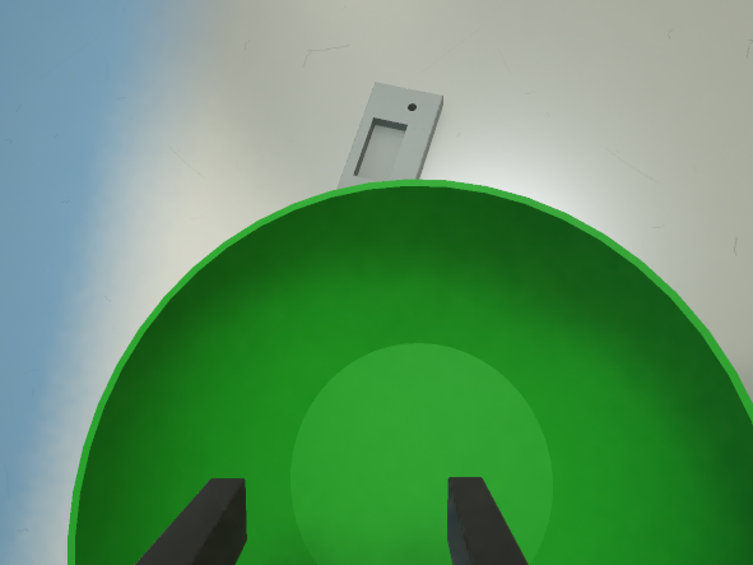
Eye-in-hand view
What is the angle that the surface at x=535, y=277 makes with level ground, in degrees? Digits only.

63

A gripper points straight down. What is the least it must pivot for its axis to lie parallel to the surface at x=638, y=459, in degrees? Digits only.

36

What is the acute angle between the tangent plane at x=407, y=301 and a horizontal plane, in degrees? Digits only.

46

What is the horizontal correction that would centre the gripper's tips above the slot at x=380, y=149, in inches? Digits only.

7.0

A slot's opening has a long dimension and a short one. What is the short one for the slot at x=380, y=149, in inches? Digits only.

0.9

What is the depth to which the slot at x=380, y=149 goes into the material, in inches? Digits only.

0.3

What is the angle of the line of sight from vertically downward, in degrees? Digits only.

18

